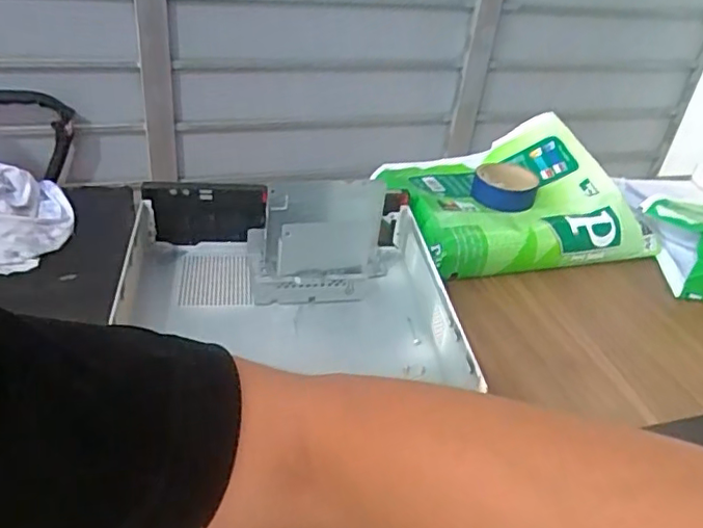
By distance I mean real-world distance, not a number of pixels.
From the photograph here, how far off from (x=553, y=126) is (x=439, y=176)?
204mm

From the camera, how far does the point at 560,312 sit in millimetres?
731

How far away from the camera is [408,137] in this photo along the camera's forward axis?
1556 millimetres

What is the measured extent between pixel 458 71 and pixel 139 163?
80.7 centimetres

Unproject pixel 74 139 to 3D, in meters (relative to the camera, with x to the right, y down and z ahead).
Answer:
(-0.527, -0.236, 1.168)

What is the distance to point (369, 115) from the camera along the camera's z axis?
1463 mm

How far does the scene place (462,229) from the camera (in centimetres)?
75.0

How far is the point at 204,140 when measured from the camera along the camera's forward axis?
133.5 centimetres

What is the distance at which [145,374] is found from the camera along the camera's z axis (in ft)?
0.73

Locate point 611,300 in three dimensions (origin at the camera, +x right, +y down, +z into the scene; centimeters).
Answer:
(32.0, 4.5, 75.7)

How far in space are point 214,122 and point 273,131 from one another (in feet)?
0.46

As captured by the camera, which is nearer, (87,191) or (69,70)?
(69,70)

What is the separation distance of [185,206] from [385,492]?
56.9 cm

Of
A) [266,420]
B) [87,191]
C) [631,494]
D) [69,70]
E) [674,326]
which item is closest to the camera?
[631,494]

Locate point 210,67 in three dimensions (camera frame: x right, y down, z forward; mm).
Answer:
(-281, -392, 1225)

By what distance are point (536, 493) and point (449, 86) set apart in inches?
57.48

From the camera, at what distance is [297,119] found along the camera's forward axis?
1.40m

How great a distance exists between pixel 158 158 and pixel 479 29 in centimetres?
85.9

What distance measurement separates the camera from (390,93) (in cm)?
144.0

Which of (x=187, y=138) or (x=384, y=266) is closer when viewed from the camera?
(x=384, y=266)

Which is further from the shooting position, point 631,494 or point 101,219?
point 101,219

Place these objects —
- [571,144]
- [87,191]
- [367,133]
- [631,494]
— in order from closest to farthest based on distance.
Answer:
[631,494]
[571,144]
[87,191]
[367,133]

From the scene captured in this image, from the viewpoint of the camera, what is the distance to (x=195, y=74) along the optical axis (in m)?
1.22
